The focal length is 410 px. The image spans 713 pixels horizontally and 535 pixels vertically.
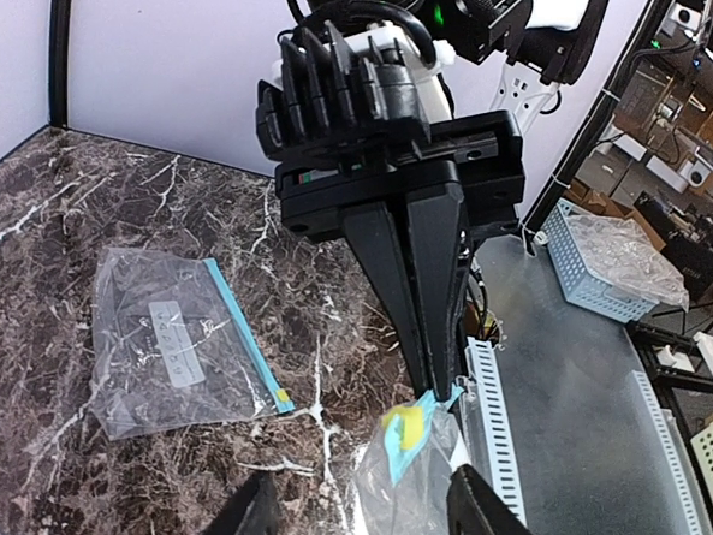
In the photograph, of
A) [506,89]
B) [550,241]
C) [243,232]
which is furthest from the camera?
[550,241]

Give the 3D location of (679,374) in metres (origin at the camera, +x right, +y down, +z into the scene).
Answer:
(0.655, 0.216, 0.638)

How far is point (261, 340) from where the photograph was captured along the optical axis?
44.5 cm

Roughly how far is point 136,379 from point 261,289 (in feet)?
0.640

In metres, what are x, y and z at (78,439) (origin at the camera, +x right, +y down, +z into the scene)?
(-0.248, 0.154, 0.289)

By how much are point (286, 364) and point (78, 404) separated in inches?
8.74

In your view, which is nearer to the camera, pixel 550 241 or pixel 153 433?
pixel 153 433

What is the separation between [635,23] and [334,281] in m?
0.699

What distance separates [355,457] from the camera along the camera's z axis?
37.6 centimetres

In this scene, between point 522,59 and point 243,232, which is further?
point 243,232

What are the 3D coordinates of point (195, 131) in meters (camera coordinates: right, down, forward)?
(-0.302, -0.255, 0.707)

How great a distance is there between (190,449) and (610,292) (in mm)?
724

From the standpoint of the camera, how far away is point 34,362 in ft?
1.048

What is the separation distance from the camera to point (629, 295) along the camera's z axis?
26.38 inches

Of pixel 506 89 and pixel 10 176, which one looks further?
pixel 10 176

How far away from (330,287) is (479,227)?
37.4cm

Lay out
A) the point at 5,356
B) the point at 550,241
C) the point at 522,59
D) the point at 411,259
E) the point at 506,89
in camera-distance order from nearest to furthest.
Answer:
the point at 411,259, the point at 5,356, the point at 522,59, the point at 506,89, the point at 550,241

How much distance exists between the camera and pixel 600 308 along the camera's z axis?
70.1cm

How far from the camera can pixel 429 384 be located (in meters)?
0.148

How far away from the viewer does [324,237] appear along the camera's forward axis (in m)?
0.199

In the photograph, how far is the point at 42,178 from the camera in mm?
506

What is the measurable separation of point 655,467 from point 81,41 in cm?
123.3

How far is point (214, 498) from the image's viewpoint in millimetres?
303
